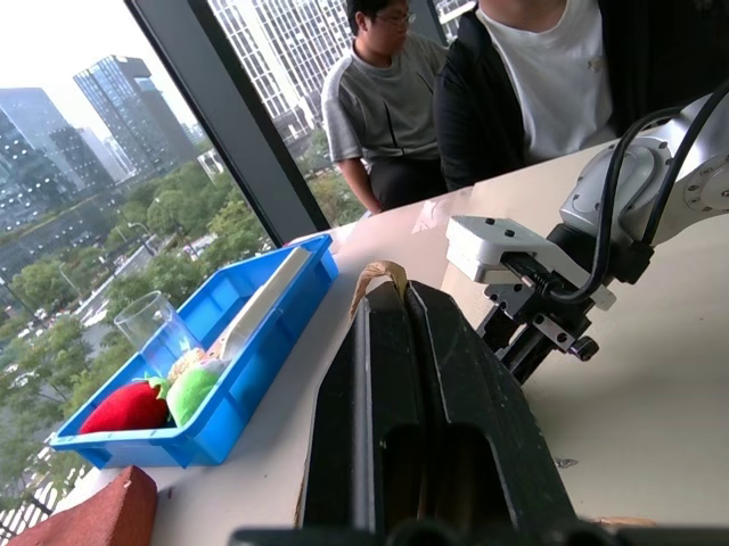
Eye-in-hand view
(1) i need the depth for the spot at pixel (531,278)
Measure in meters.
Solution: ~0.240 m
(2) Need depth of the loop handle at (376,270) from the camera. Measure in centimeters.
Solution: ~11.5 cm
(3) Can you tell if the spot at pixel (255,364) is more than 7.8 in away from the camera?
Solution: yes
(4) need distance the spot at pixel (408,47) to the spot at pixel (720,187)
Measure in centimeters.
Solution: ~123.0 cm
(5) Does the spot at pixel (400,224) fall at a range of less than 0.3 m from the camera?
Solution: no
